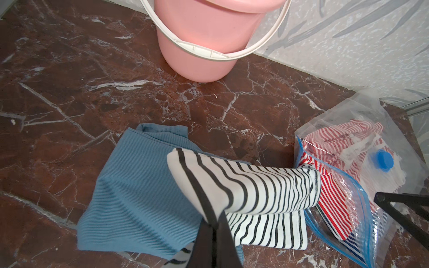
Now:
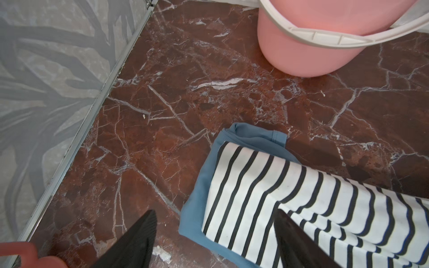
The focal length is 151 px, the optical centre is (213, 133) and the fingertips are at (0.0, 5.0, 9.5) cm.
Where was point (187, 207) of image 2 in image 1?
[85, 217]
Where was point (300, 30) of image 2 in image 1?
[183, 42]
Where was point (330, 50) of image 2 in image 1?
[206, 60]
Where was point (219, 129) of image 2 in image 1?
[125, 129]
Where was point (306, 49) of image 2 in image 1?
[193, 58]
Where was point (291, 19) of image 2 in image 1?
[175, 33]
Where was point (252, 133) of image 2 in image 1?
[159, 129]
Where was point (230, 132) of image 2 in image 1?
[136, 130]
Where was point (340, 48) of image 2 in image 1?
[212, 60]
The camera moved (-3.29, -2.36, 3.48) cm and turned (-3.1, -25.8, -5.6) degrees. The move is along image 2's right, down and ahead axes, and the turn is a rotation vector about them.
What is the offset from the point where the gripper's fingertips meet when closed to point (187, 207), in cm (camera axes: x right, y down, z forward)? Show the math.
In image 1: (85, 217)
Lens distortion: small
Without the rotation = (85, 217) rotated by (3.1, 25.8, 5.6) degrees = (170, 183)
Shift in y = 183 - 207 = -24 px
Pixels from centre = 183 - 133 = 50 px
Depth = (focal length * move down - pixels from centre * move ahead) / shift = (151 * (-2.36) - 50 * 3.48) / (-24) = (-356.36 - 174) / (-24) = -530.36 / (-24) = 22.1 cm
Right of the camera ~ -3.8 cm
Down from the camera ~ 10.3 cm
Offset = (right, down, depth) - fingertips = (-3.8, 10.3, 22.1) - (0.0, 5.0, 9.5) = (-3.8, 5.3, 12.6) cm
Is that point where the fingertips would close? no
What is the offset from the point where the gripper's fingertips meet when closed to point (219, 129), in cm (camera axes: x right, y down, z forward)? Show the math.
In image 1: (125, 129)
Lens distortion: small
Without the rotation = (125, 129) rotated by (3.1, 25.8, 5.6) degrees = (202, 117)
Shift in x = 202 - 219 = -17 px
Pixels from centre = 202 - 213 = -11 px
Depth = (focal length * move right - pixels from centre * move ahead) / shift = (151 * (-3.29) - (-11) * 3.48) / (-17) = (-496.79 - (-38.28)) / (-17) = -458.51 / (-17) = 27.0 cm
Right of the camera = (x - centre x) * depth / focal length = (219 - 213) * 27.0 / 151 = 1.1 cm
Down from the camera = (y - centre y) * depth / focal length = (129 - 133) * 27.0 / 151 = -0.7 cm
Offset = (right, down, depth) - fingertips = (1.1, -0.7, 27.0) - (0.0, 5.0, 9.5) = (1.1, -5.7, 17.5) cm
Is that point where the fingertips would close? no
